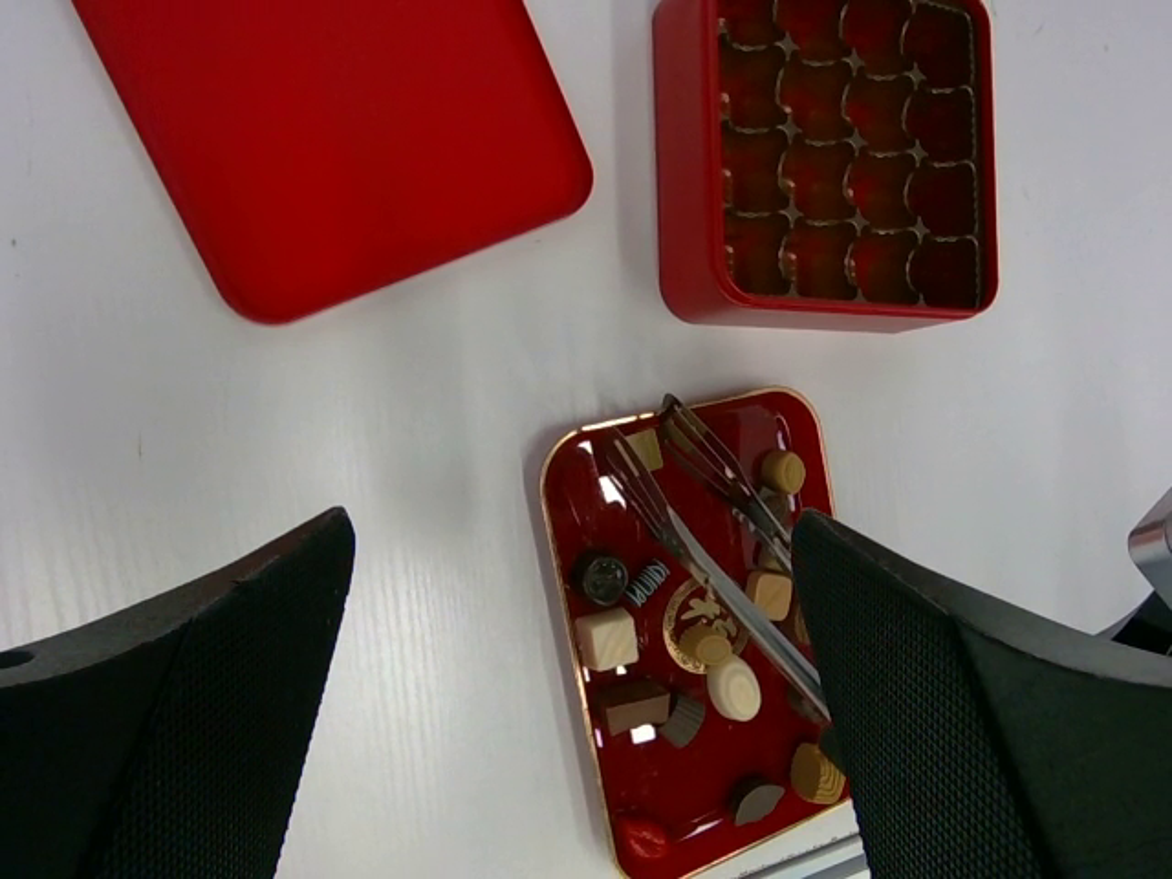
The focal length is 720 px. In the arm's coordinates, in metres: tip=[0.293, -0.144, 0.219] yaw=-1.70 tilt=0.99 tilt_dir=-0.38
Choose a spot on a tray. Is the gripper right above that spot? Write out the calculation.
Tray: pixel (824, 127)
Where the gripper would land: (422, 508)
Error right in the image ≈ 0.194 m
Error up in the image ≈ 0.197 m
Image right, in the arm's axes = (cos(yaw), sin(yaw)) = (cos(-1.70), sin(-1.70)) = (-0.129, -0.992)
Image up, in the arm's axes = (-sin(yaw), cos(yaw)) = (0.992, -0.129)
Move = error right × image right + error up × image up = 0.194 × (-0.129, -0.992) + 0.197 × (0.992, -0.129) = (0.170, -0.218) m
Target = tip + move = (0.293, -0.144) + (0.170, -0.218) = (0.463, -0.362) m
Length of the move = √(0.170² + (-0.218)²) = 0.276 m
Lined up (within 0.02 m)? 0.276 ≥ 0.02, so no
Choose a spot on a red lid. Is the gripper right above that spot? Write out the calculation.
Red lid: pixel (339, 147)
Where the gripper would land: (422, 508)
Error right in the image ≈ -0.041 m
Error up in the image ≈ 0.163 m
Image right, in the arm's axes = (cos(yaw), sin(yaw)) = (cos(-1.70), sin(-1.70)) = (-0.129, -0.992)
Image up, in the arm's axes = (-sin(yaw), cos(yaw)) = (0.992, -0.129)
Move = error right × image right + error up × image up = -0.041 × (-0.129, -0.992) + 0.163 × (0.992, -0.129) = (0.167, 0.020) m
Target = tip + move = (0.293, -0.144) + (0.167, 0.020) = (0.460, -0.124) m
Length of the move = √(0.167² + 0.020²) = 0.168 m
Lined up (within 0.02 m)? 0.168 ≥ 0.02, so no
